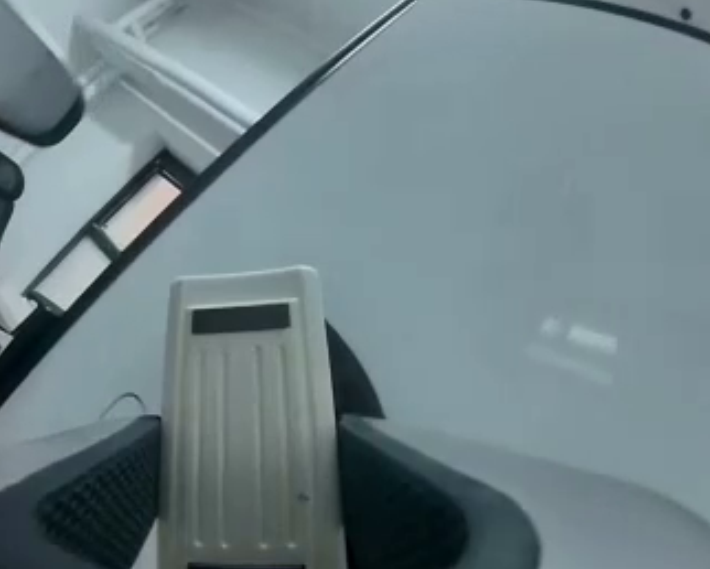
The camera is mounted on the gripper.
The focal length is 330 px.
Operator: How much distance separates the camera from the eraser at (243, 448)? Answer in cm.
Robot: 8.4
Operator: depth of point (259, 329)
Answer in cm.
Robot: 9.5
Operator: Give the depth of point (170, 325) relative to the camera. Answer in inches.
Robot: 3.5
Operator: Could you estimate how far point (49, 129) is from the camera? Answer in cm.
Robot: 6.1
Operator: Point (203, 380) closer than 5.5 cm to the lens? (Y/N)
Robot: N.
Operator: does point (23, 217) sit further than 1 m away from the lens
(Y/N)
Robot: Y.
